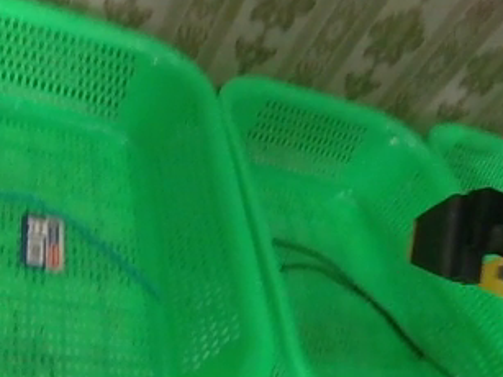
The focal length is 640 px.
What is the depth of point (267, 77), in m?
0.692
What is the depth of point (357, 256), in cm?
68.1
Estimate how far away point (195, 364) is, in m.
0.478
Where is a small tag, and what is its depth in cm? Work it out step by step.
Location: (41, 230)
Endpoints: (22, 242), (64, 242)
Size in the image = 64 - 22 = 42 px
Real size ≈ 3.5 cm
Depth = focal length · real size / size in the image = 640 · 3.5 / 42 = 53.3 cm
